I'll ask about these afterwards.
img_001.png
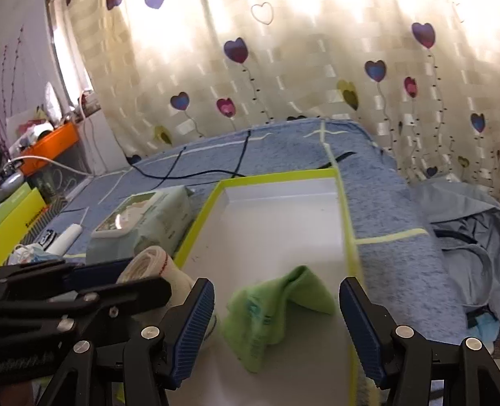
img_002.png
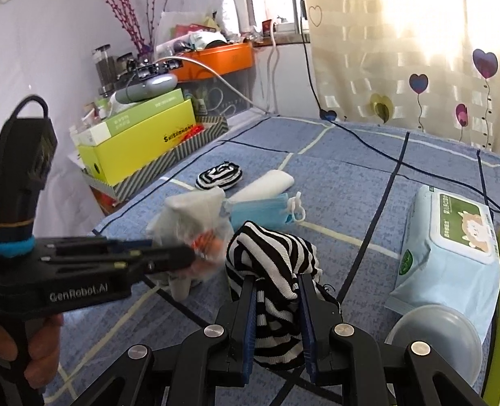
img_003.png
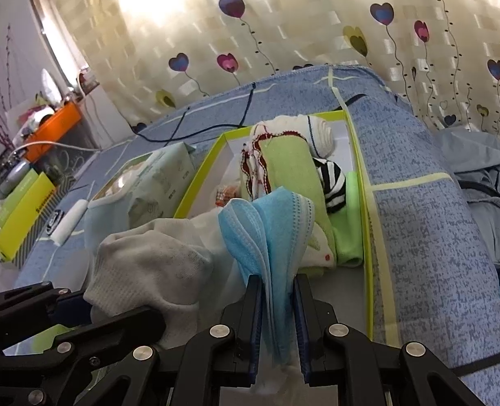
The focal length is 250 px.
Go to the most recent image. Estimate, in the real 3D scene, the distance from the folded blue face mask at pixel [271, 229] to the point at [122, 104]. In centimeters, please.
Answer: 67.0 centimetres.
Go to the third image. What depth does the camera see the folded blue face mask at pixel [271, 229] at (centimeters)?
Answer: 11.7 centimetres.
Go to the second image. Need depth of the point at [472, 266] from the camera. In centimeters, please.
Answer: 12.7 centimetres.
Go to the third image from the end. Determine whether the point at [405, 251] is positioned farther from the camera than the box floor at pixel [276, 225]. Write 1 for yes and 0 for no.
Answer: 0
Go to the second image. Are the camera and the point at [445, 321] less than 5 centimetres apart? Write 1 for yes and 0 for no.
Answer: 0
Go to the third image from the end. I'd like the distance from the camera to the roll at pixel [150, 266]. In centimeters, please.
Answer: 14.4 centimetres.
